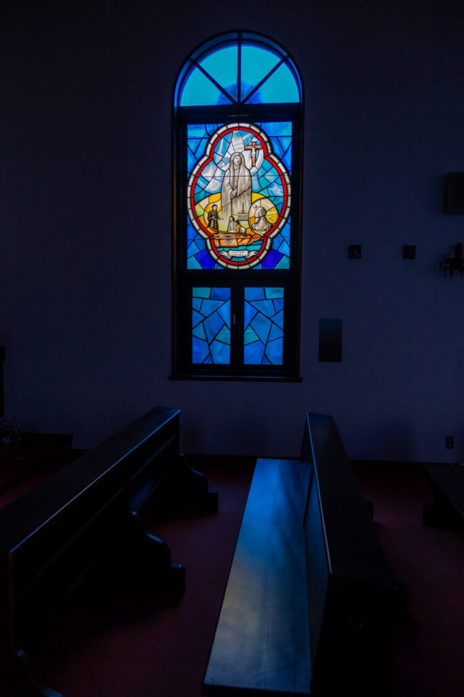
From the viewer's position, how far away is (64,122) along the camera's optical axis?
3881 mm

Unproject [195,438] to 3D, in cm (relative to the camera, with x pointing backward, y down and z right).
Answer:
(-392, 79, -32)

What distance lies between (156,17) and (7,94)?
1466mm

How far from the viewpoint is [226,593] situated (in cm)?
146

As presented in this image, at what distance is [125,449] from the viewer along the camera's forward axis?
2.17 meters

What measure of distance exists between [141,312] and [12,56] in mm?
2516

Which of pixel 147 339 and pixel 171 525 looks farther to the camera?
pixel 147 339

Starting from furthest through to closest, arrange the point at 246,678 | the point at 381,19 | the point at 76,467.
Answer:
the point at 381,19, the point at 76,467, the point at 246,678

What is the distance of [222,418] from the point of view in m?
3.89

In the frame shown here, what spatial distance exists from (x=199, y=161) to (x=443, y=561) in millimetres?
3494

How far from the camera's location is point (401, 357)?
373 centimetres

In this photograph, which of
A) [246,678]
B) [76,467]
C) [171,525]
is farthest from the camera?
[171,525]

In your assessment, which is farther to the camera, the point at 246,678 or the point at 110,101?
the point at 110,101

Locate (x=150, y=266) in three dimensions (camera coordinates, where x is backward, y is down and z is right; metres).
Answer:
(-3.89, -0.72, -0.72)

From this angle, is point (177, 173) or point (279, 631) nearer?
point (279, 631)

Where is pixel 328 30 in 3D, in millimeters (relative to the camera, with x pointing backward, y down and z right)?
(-3635, -2614, 798)

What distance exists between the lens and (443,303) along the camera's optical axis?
368 cm

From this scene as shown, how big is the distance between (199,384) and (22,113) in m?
2.87

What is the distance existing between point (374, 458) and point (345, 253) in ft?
5.75

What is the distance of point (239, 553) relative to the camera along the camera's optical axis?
1.72m

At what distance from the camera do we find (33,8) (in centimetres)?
386

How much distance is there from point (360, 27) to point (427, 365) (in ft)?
9.28

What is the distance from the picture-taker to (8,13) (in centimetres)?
388
